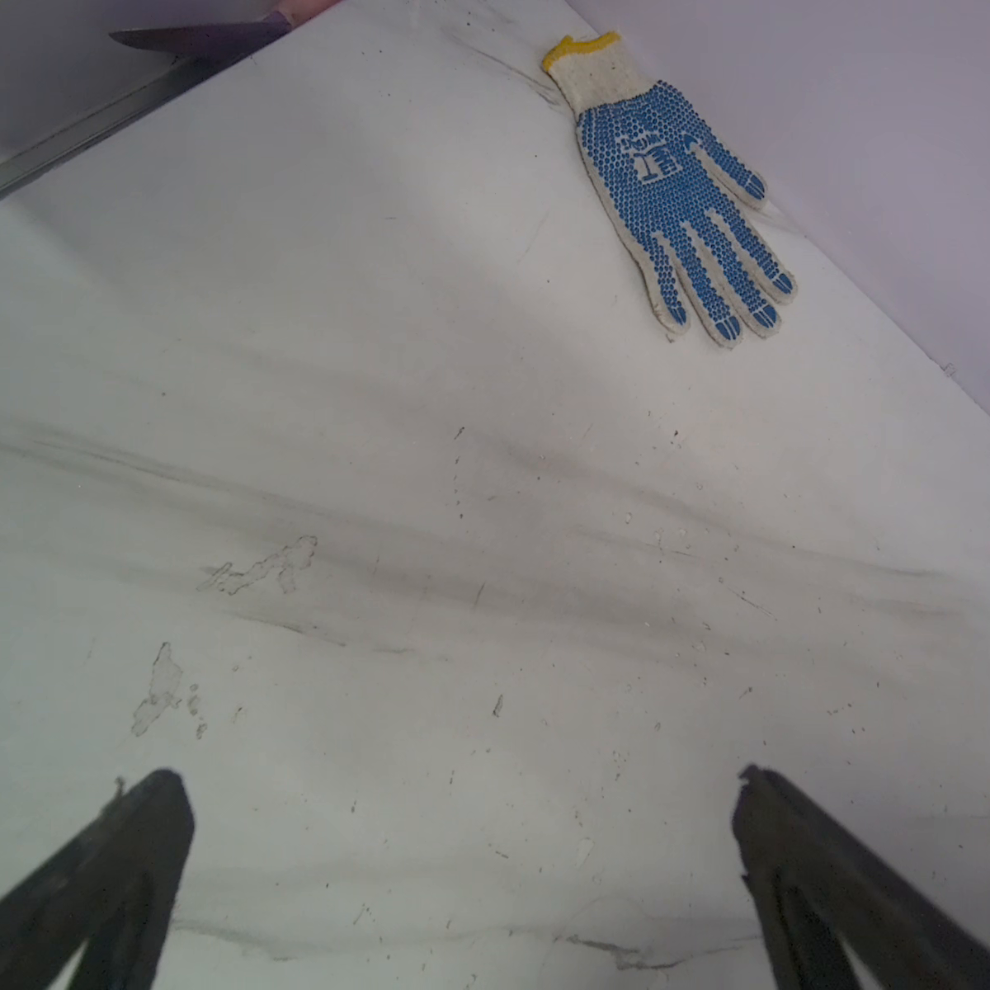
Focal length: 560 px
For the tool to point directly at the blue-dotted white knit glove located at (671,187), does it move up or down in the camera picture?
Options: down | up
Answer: up
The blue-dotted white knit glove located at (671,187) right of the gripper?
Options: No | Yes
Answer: Yes
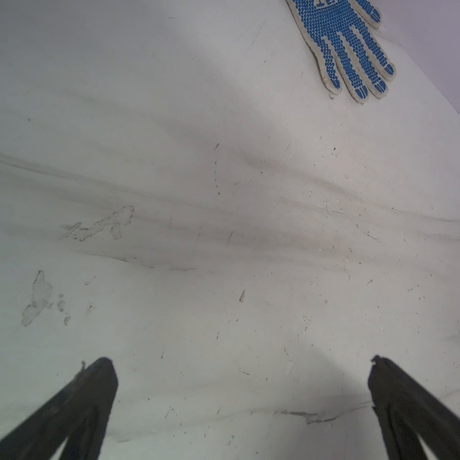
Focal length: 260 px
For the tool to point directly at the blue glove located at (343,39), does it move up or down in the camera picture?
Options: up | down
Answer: up
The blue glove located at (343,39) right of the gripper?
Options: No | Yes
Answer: Yes
